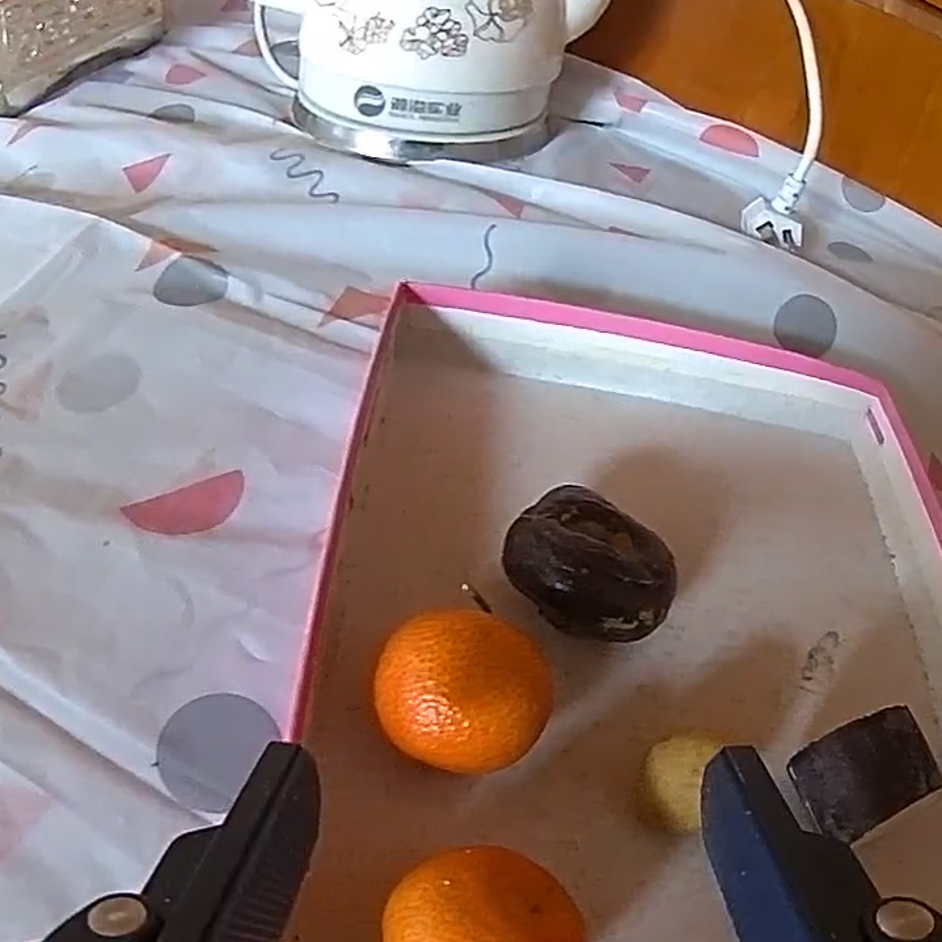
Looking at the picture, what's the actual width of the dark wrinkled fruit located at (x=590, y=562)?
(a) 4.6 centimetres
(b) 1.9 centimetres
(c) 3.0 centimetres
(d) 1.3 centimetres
(a) 4.6 centimetres
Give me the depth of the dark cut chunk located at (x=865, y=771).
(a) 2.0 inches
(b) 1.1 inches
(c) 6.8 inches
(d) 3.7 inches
(c) 6.8 inches
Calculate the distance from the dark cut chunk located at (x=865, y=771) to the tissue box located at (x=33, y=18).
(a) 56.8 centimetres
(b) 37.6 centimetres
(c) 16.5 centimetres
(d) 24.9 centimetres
(a) 56.8 centimetres
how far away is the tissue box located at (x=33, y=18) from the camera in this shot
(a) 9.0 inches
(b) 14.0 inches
(b) 14.0 inches
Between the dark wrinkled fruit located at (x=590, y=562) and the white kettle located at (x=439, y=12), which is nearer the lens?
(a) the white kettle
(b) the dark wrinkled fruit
(b) the dark wrinkled fruit
